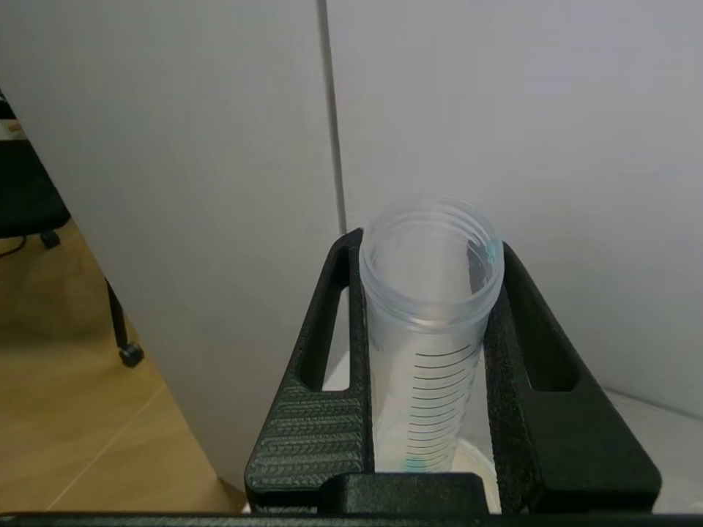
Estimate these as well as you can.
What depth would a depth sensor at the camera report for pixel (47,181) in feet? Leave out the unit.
4.4
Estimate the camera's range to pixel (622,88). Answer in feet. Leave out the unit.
0.7
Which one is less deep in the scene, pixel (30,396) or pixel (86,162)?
pixel (86,162)
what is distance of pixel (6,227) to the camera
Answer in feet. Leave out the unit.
4.0
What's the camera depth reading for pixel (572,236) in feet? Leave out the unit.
0.9
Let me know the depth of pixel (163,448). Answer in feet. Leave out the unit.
4.2
